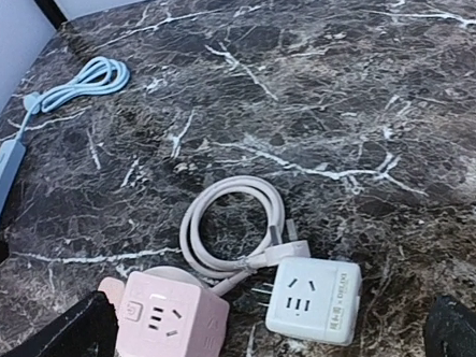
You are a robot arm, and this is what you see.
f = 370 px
<question>Were the pink socket dragged directly away from the gripper, would it drift right or left in this view?</question>
<answer>left</answer>
<question>To make the white adapter's bounding box enclose the pink socket as well, do you extend it on the right or left side?</question>
<answer>left</answer>
